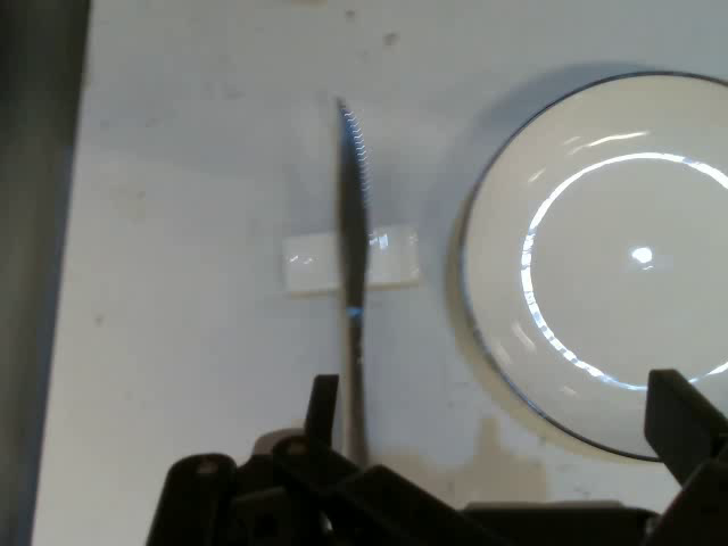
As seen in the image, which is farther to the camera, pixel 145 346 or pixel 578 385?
pixel 145 346

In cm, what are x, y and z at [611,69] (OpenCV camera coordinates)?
(13.1, -10.7, 36.8)

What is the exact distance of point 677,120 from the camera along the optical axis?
0.339 meters

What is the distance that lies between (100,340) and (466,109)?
0.243m

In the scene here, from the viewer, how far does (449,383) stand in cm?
36.3

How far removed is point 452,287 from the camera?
0.369 metres

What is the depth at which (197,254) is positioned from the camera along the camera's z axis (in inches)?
15.42

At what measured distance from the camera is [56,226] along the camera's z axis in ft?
1.334

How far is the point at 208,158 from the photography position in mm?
397

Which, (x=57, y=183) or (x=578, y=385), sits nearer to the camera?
(x=578, y=385)

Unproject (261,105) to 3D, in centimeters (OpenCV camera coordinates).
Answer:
(-6.0, -9.6, 39.6)

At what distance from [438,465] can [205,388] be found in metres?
0.134

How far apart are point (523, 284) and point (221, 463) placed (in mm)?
257

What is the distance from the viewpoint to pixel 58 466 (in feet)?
1.279

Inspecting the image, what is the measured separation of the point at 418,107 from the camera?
1.253ft

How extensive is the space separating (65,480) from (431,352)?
217mm

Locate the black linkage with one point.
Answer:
(340, 495)
